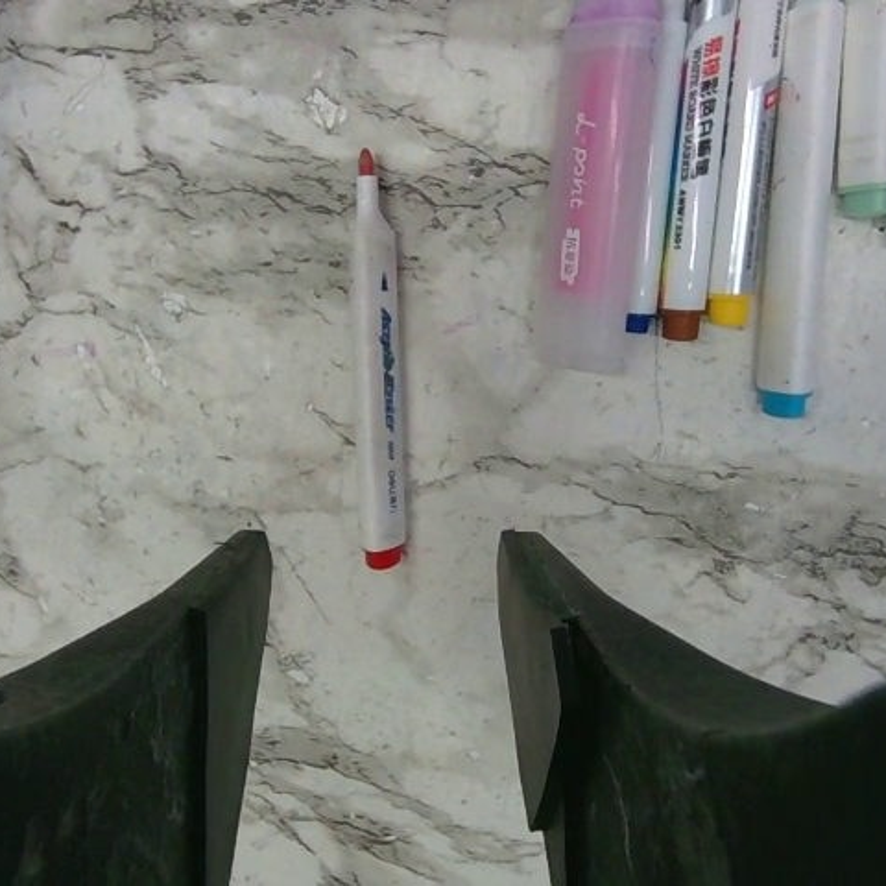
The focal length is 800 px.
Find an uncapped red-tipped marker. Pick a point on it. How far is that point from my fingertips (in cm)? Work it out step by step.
Where the fingertips would meet: at (386, 547), depth ≈ 14.9 cm
Uncapped red-tipped marker: at (381, 368), depth ≈ 21.1 cm
Ahead = object depth - fingertip depth = 21.1 - 14.9 = 6.2 cm
Right of the fingertips ≈ -0.4 cm
Down from the fingertips ≈ -3.9 cm
Distance = √(ahead² + right² + down²) = √(6.2² + (-0.4)² + (-3.9)²) = 7.3 cm
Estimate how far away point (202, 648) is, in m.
0.10
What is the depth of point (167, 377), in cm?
23.5
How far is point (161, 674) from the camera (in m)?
0.09
